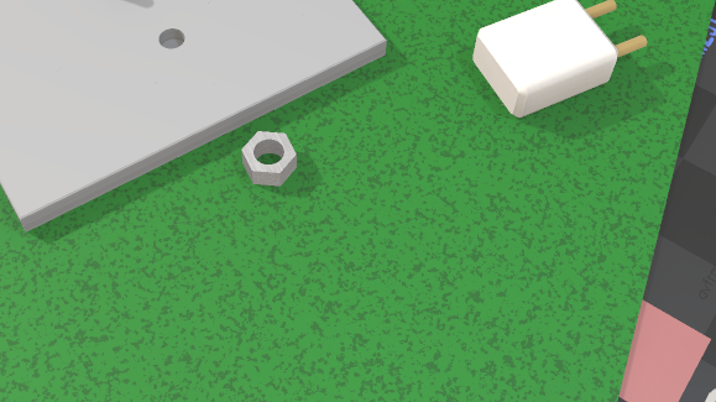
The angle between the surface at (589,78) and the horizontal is 90 deg.
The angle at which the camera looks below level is 59 deg.
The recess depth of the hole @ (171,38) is 0.6cm.
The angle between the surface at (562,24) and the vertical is 90 deg.
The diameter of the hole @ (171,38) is 0.9cm.
